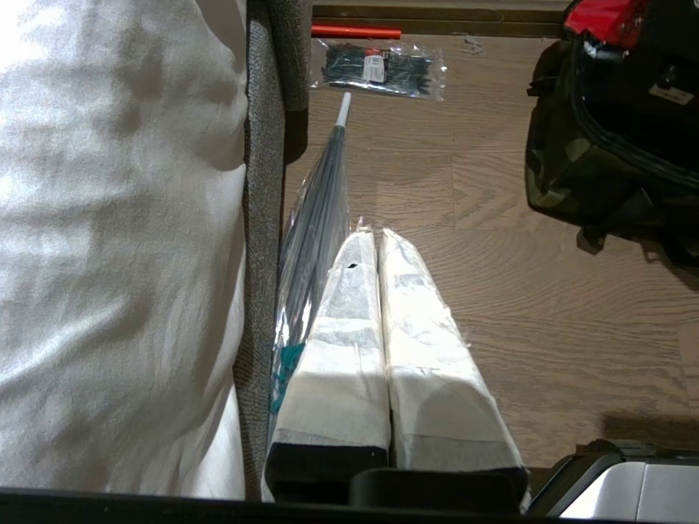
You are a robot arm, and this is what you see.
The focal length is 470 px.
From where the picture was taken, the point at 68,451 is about 15.0cm away.
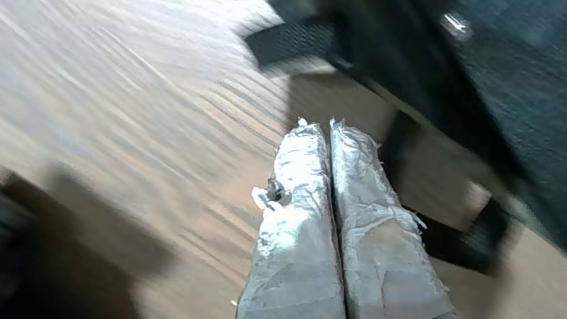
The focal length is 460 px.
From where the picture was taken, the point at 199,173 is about 40.7cm away.
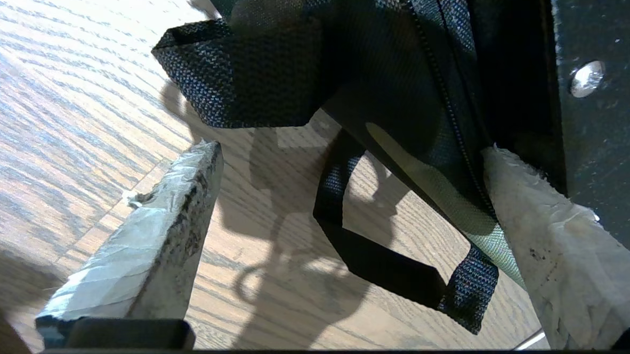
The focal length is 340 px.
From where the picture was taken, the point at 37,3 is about 18.1cm away.
